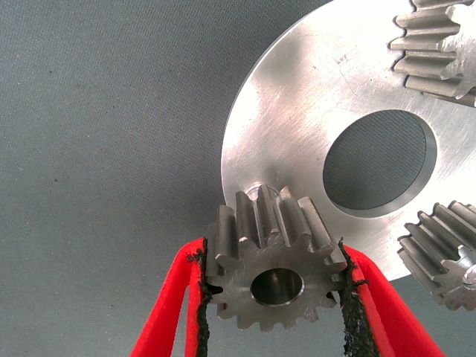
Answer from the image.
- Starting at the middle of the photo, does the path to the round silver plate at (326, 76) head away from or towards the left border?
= away from
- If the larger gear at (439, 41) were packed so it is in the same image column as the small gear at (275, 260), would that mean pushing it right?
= no
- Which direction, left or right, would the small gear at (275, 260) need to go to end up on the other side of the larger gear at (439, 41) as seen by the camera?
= right
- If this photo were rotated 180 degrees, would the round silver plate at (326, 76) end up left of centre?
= yes
